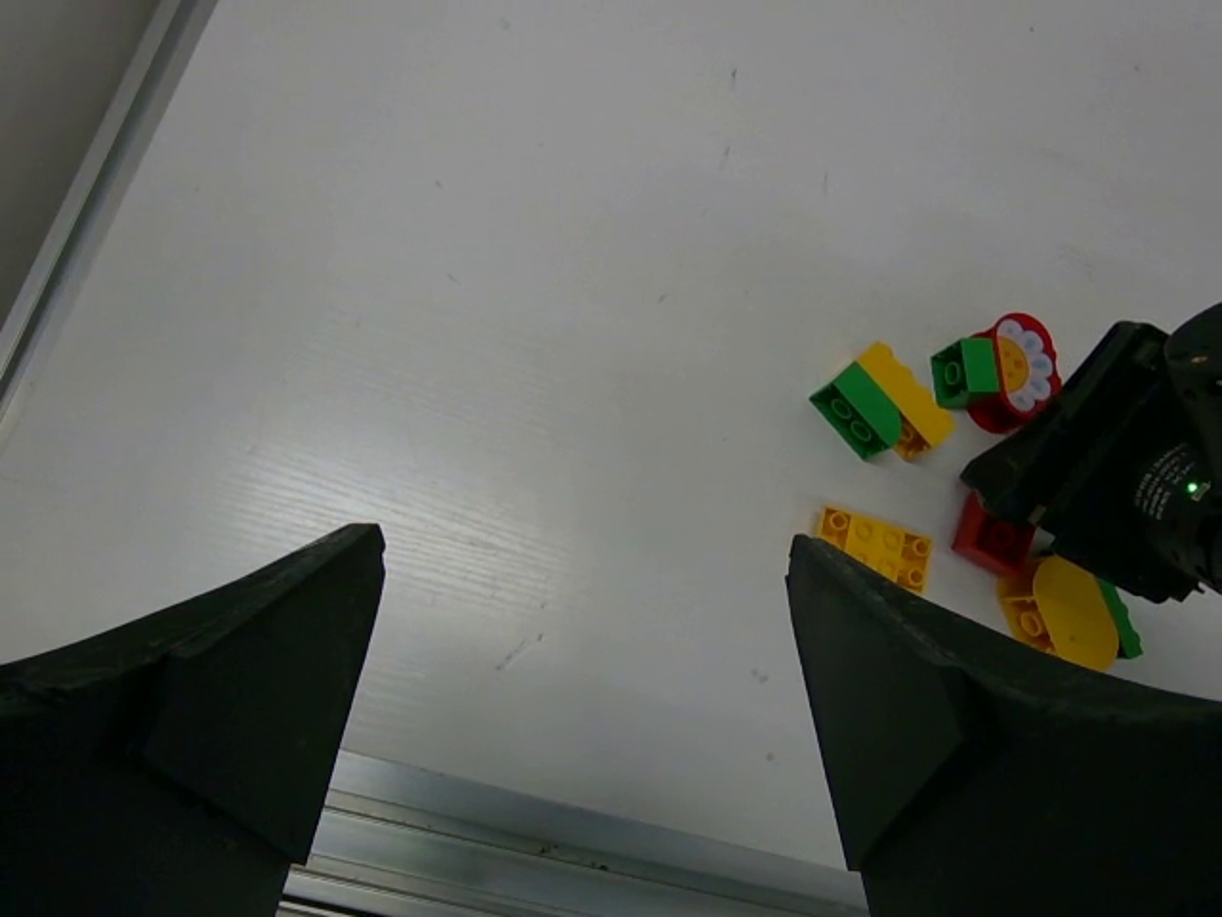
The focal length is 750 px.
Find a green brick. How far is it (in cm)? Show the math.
Pixel: (854, 405)
Edge pixels: (833, 380), (892, 447)
Size in the image = √((892 - 833)² + (447 - 380)²) = 89 px
Actual size ≈ 4.7 cm
Depth = focal length × actual size / size in the image = 750 × 4.7 / 89 = 39.6 cm
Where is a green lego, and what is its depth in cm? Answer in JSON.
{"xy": [1131, 644], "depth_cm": 39.1}
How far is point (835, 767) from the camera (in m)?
0.12
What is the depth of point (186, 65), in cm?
41.0
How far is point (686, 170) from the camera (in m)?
0.44
